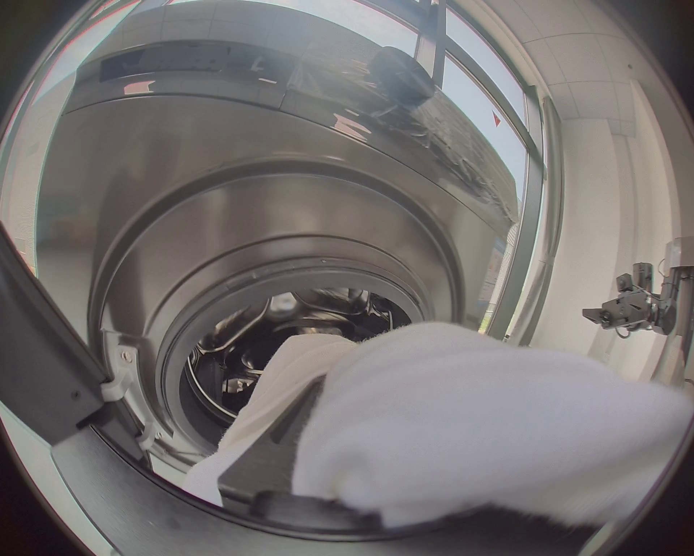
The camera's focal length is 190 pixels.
Does point column 184, row 198 lie beyond 4 cm of the camera?
Answer:
Yes
Check if point column 197, row 201 is closer to camera than point column 328, row 156.
Answer:
Yes
How far from point column 441, row 145 is point column 328, row 276?
Answer:
Around 16.8 cm
Point column 328, row 156 to point column 184, row 198, how far?
Answer:
Around 10.1 cm
At what distance from the camera does point column 232, row 299 appear?
Answer:
Around 12.4 cm
Distance from camera to point column 419, row 135: does it exceed 8 cm?
Answer:
Yes
